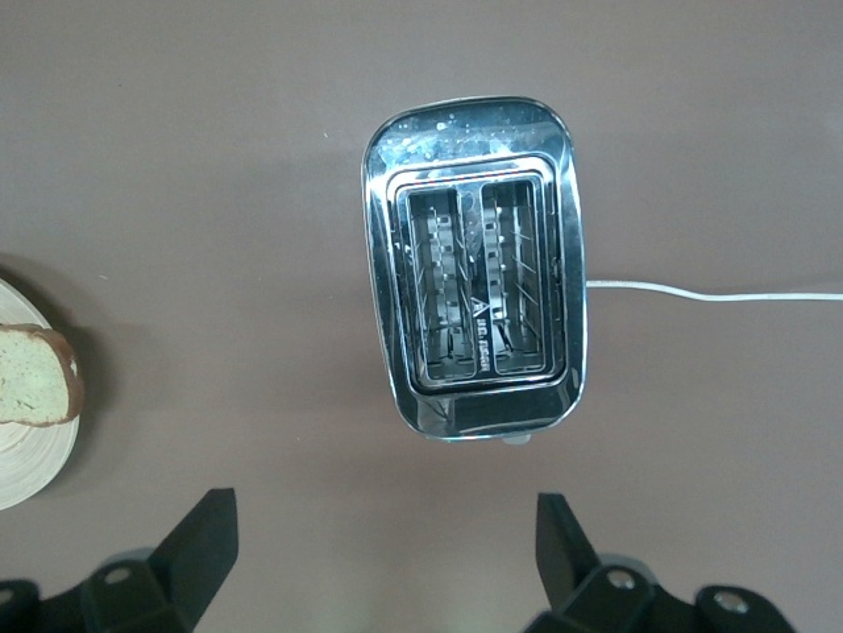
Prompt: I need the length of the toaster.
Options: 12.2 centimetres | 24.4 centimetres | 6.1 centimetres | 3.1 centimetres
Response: 24.4 centimetres

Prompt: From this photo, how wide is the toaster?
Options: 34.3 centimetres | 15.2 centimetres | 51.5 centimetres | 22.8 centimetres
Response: 15.2 centimetres

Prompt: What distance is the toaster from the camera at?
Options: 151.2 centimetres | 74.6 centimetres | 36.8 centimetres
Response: 36.8 centimetres

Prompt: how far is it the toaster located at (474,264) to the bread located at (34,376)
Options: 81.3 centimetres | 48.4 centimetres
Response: 48.4 centimetres

